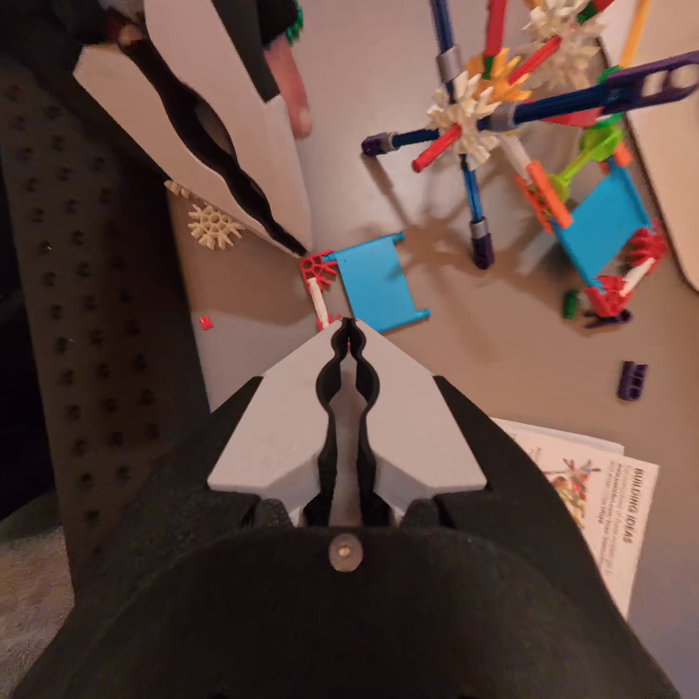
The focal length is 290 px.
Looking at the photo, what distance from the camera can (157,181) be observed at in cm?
20.1

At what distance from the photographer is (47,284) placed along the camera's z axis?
0.187 m

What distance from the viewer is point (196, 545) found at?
2.11 inches

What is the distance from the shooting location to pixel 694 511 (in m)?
0.173

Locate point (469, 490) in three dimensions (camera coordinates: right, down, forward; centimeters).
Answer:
(2.6, 3.1, 6.3)

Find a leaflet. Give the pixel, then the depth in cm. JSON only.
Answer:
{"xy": [590, 492], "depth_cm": 16.1}

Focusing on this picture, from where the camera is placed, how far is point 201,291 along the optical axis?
0.202m

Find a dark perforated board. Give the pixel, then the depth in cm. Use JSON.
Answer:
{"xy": [94, 302], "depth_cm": 18.4}

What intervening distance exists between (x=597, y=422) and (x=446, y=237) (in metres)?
0.149

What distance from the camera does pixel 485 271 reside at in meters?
0.190

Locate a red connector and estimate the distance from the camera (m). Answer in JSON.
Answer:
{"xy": [318, 266], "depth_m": 0.192}

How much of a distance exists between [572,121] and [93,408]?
0.943ft

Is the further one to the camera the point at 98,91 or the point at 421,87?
the point at 421,87

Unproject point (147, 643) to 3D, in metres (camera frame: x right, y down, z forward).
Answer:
(-0.028, 0.040, 0.040)

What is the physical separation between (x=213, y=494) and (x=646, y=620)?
0.864 ft

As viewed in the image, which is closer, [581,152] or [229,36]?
[229,36]

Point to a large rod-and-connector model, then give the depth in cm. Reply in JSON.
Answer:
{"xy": [465, 117], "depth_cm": 13.1}

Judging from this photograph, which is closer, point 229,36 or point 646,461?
point 229,36

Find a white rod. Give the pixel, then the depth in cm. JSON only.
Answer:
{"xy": [317, 299], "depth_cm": 19.0}

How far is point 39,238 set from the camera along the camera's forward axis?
7.42 inches

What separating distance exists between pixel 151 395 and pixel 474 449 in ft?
0.611

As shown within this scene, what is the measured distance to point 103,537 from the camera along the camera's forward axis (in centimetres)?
17.5

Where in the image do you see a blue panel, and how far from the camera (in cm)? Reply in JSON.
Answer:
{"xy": [374, 283], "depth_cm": 19.0}
